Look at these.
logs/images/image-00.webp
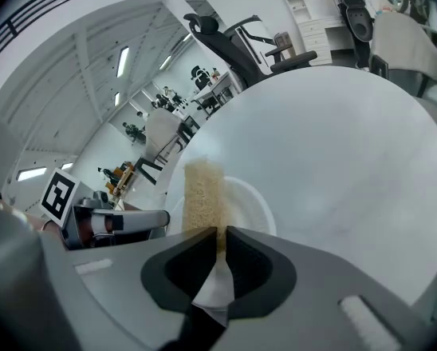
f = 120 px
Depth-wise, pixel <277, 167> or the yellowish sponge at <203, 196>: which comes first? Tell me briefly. Should be the yellowish sponge at <203, 196>.
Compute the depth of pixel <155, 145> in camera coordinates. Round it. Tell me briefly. Approximately 97 centimetres.
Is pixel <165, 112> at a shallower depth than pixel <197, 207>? no
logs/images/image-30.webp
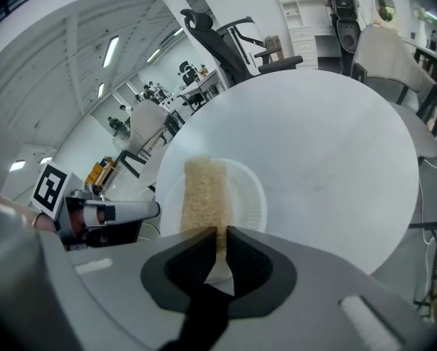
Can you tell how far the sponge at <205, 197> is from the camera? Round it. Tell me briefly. Looks like 12 centimetres.
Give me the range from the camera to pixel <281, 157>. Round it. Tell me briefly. The depth is 14 centimetres.
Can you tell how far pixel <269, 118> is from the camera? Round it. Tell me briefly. Looks like 19 centimetres.
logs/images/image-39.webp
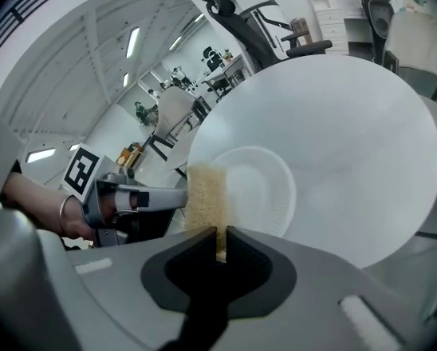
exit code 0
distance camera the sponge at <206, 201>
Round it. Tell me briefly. Estimated at 12 centimetres.
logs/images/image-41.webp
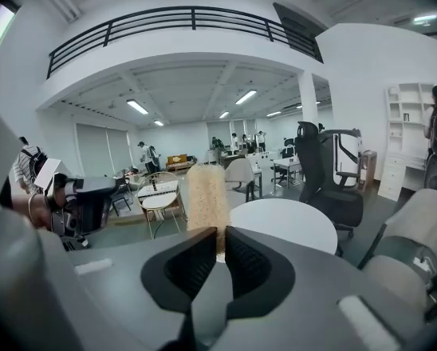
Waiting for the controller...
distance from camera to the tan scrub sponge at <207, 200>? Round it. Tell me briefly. The depth is 12 centimetres.
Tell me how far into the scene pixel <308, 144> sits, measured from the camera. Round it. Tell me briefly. Depth: 94 centimetres.
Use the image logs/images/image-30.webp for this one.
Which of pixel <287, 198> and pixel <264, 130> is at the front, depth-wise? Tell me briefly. Pixel <287, 198> is nearer.
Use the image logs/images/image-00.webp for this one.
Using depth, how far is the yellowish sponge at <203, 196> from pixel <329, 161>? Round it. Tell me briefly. Just about 14 centimetres.
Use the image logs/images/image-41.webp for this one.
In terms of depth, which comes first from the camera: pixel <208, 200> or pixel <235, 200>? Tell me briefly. Pixel <208, 200> is closer.
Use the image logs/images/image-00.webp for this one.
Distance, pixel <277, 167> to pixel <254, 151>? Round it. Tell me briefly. Estimated: 5 centimetres.
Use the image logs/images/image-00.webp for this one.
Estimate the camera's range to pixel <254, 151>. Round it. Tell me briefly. The depth is 18 centimetres.
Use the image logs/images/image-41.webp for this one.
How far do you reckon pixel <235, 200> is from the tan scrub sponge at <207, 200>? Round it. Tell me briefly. 112 centimetres
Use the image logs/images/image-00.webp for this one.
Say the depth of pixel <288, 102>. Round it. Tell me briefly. Maybe 19 centimetres.
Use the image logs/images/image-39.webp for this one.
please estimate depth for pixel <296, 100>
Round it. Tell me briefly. Pixel <296, 100> sits about 18 centimetres away.
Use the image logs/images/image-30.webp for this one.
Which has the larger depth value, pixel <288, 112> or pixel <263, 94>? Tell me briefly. It's pixel <263, 94>.
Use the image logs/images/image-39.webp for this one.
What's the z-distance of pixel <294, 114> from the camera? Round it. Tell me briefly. 17 centimetres, roughly.
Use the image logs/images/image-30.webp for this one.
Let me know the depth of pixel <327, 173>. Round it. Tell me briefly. Depth: 10 centimetres.
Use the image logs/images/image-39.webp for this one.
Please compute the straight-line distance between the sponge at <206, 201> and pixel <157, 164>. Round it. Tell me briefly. It's about 368 centimetres.
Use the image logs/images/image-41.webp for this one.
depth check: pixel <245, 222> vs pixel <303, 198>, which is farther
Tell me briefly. pixel <303, 198>
